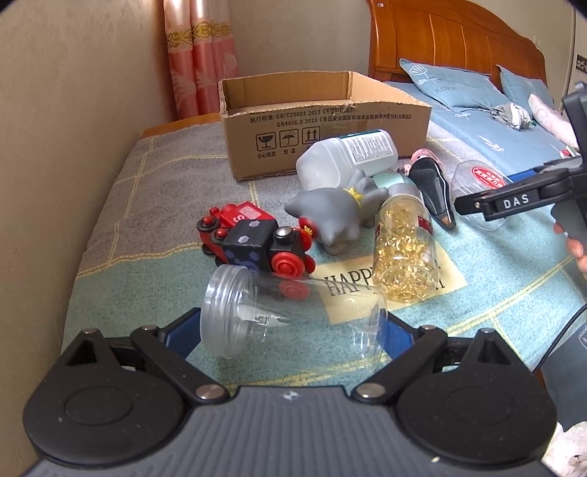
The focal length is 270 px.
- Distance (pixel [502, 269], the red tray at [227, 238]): No red tray in view.
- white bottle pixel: [345, 155]
